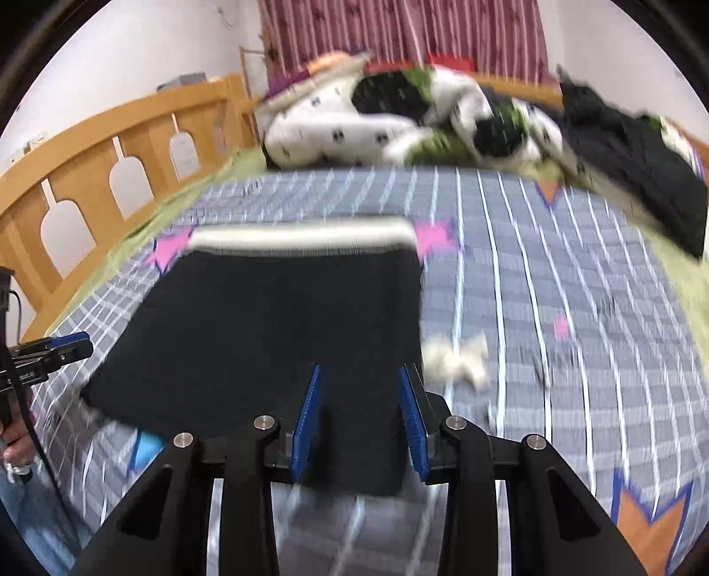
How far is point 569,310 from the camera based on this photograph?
23.0cm

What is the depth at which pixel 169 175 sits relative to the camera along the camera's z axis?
0.646 meters

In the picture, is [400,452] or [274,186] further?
[274,186]

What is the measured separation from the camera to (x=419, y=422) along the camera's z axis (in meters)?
0.079

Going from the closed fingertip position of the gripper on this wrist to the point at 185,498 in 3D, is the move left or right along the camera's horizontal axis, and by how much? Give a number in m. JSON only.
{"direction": "left", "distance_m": 0.043}

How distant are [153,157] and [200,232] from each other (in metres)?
0.579

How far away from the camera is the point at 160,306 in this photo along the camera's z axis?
0.802ft

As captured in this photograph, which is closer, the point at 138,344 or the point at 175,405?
the point at 175,405

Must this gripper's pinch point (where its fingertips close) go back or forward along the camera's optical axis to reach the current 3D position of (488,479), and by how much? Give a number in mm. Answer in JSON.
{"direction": "back", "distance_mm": 78}

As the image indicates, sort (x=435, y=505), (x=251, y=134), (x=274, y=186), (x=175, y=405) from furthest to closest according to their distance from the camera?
(x=251, y=134), (x=274, y=186), (x=175, y=405), (x=435, y=505)

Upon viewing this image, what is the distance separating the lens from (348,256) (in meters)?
0.237

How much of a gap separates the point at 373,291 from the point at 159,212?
2.483 ft

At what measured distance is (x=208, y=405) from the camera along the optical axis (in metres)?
0.165

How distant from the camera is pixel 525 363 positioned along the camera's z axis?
7.77 inches

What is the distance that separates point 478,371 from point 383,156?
492mm

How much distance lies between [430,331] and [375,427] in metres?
0.115

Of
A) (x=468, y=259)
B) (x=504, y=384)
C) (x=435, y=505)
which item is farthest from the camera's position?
(x=468, y=259)

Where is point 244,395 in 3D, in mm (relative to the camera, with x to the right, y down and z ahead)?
(-81, 65, 172)

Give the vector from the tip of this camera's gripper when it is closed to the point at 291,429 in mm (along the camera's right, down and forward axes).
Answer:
(-22, 2, -54)

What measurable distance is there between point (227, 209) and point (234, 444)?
0.568 metres

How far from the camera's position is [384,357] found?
6.86 inches

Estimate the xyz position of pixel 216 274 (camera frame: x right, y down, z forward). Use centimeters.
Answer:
(-15.5, -3.0, 26.5)

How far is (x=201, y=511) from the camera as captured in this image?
4.7 centimetres

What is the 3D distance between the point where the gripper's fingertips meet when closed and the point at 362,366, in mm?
45

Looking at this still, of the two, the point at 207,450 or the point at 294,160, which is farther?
the point at 294,160

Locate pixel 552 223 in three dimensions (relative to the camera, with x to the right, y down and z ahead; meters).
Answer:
(0.310, -0.126, 0.345)

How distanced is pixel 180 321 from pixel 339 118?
50.8cm
